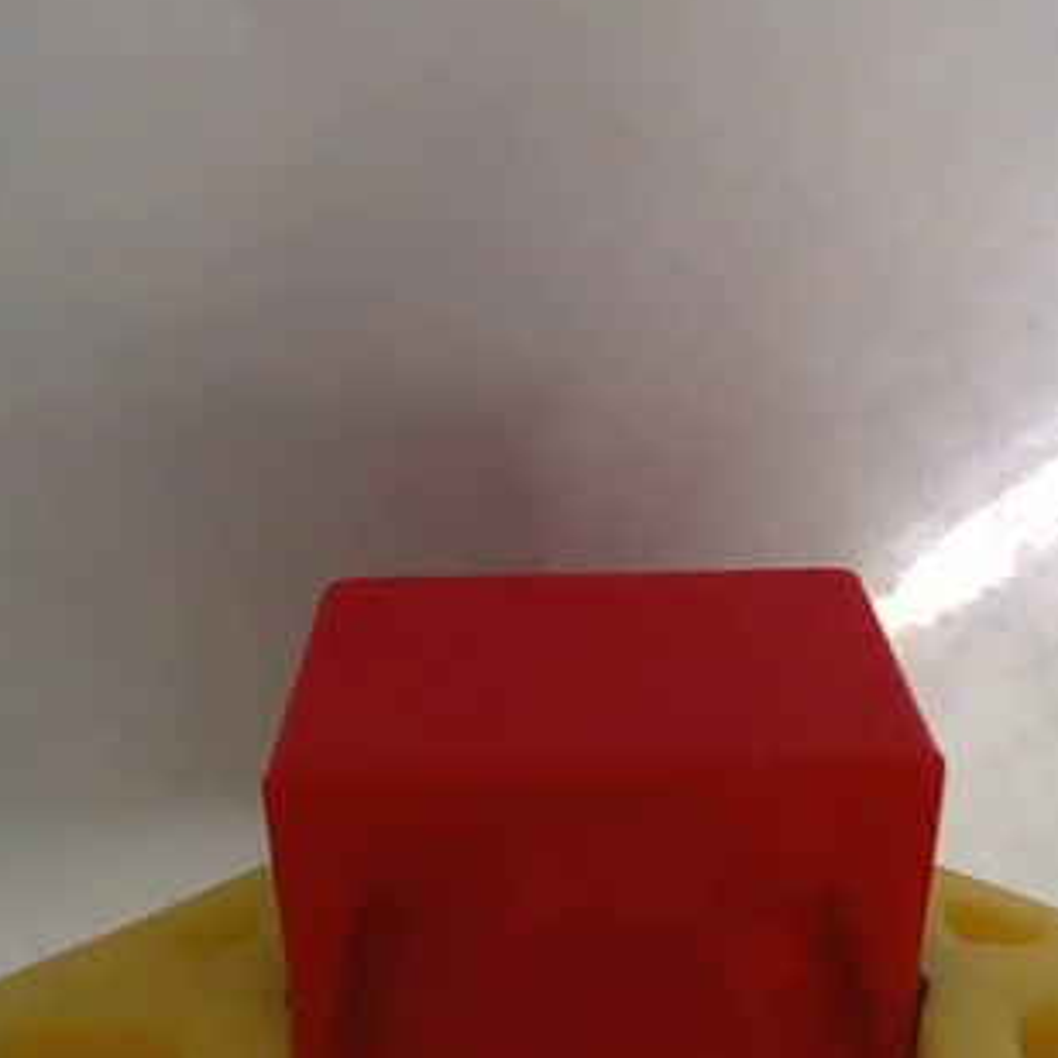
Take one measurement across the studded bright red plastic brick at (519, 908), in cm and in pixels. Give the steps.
True span ≈ 3.1 cm
Edges: (283, 915), (925, 897)
Apparent span = √((925 - 283)² + (915 - 897)²) = 642 px
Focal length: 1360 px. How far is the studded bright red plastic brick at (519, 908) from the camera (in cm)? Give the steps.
Distance = focal length · true span / apparent span = 1360 · 3.1 / 642 = 6.6 cm
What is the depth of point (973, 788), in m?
0.11
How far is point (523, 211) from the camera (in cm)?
9.3
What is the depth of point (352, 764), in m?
0.06
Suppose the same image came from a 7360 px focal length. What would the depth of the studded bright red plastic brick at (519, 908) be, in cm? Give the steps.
Distance = focal length · true span / apparent span = 7360 · 3.1 / 642 = 35.5 cm
